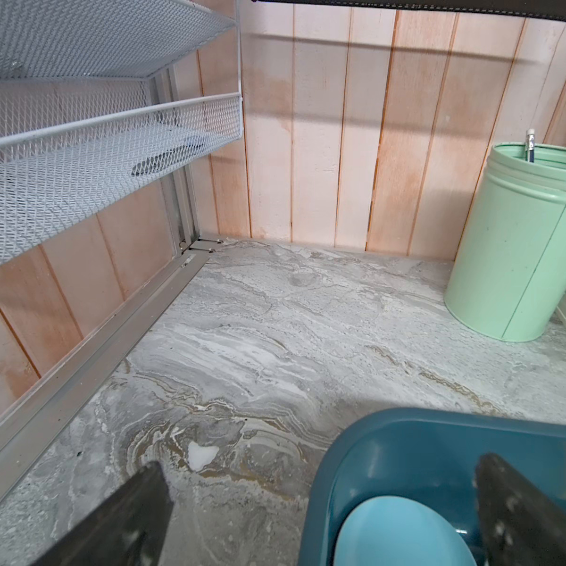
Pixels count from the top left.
Input: Estimate how far the blue blade sits to the left or right of the gripper tips. Answer in metres.
Output: right: 0.037 m
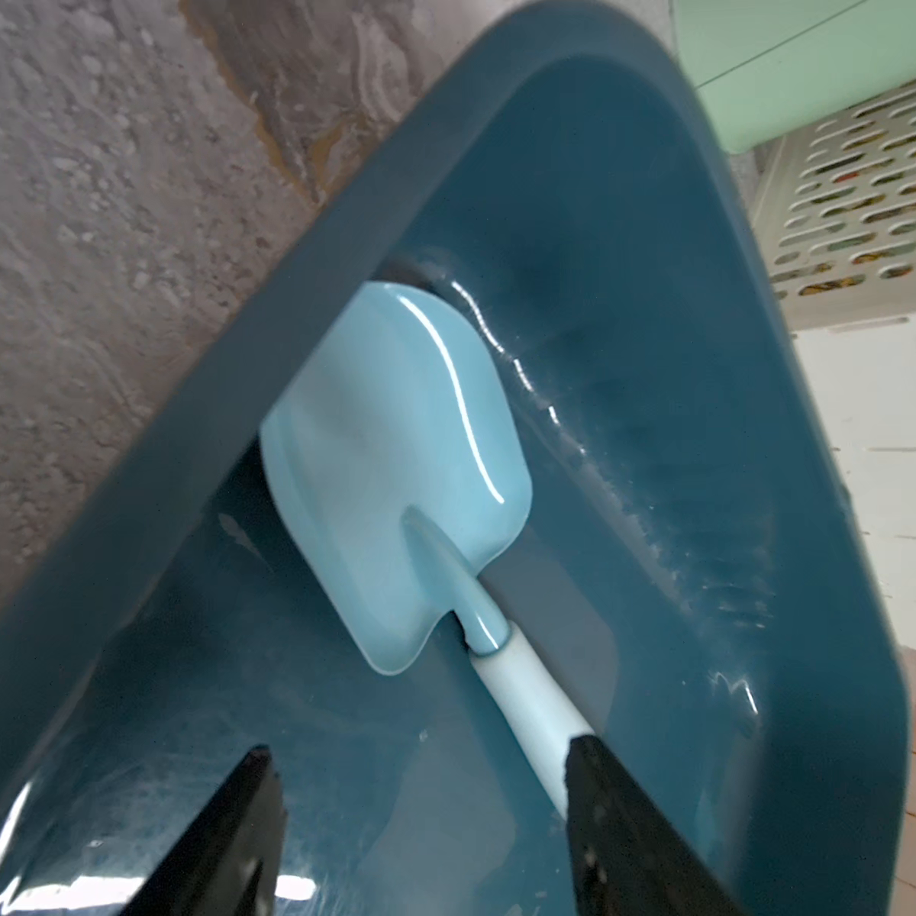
Input: Estimate how far the shovel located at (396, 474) sits to the left or right of the gripper tips. Answer in metres.
Output: left: 0.008 m
